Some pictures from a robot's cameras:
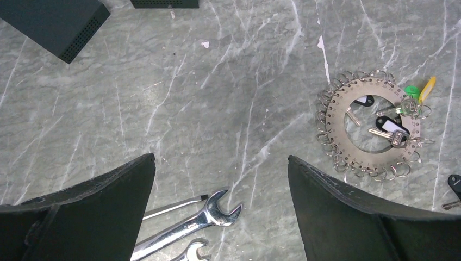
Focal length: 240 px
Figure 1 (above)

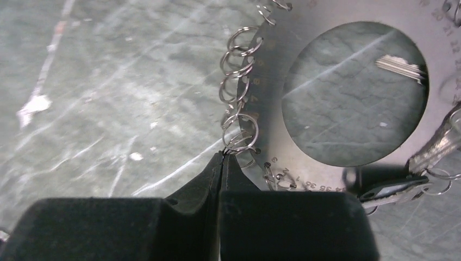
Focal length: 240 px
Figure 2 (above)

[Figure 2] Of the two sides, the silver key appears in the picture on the right.
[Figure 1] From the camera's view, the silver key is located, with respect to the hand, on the right.
